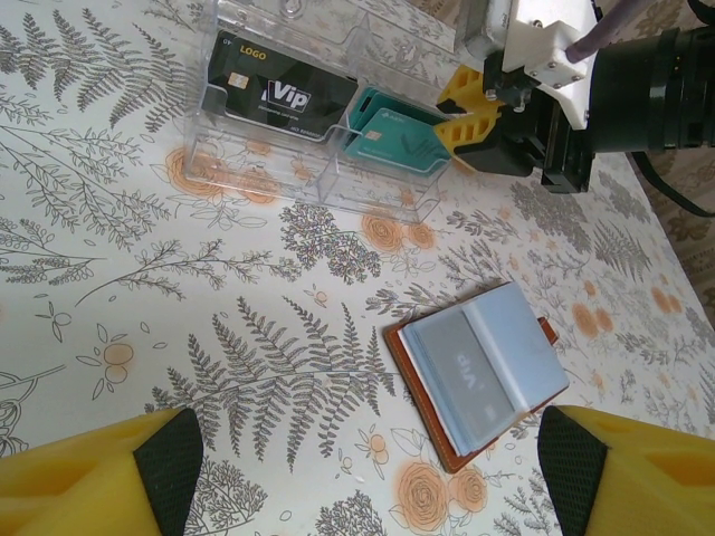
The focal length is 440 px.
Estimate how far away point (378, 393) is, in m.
0.284
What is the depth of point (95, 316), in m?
0.216
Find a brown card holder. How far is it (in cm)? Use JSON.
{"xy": [453, 462], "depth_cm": 28.3}
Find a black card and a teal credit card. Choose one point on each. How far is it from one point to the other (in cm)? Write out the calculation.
Black card: pixel (279, 92), depth: about 28.0 cm
Teal credit card: pixel (398, 140), depth: about 34.0 cm
Difference in the image plane: about 8.3 cm
Depth difference = 34.0 - 28.0 = 6.0 cm
Distance = sqrt(difference in the image plane^2 + depth difference^2) = sqrt(8.3^2 + 6.0^2) = 10.2 cm
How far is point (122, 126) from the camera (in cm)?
27.1
